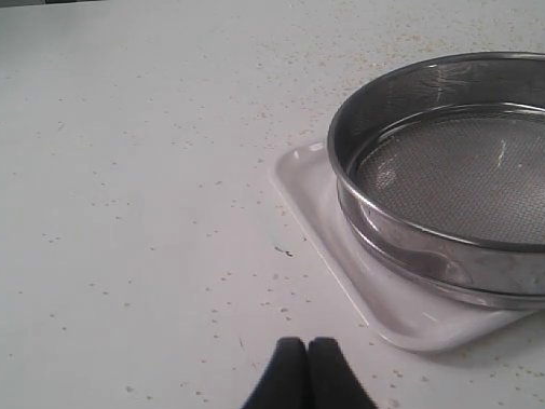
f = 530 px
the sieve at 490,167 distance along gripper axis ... 10.1 inches
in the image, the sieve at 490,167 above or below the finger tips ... above
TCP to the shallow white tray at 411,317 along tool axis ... 5.9 inches
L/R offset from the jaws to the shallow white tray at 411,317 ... right by 2.3 inches
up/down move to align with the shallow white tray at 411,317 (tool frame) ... down by 2.7 inches
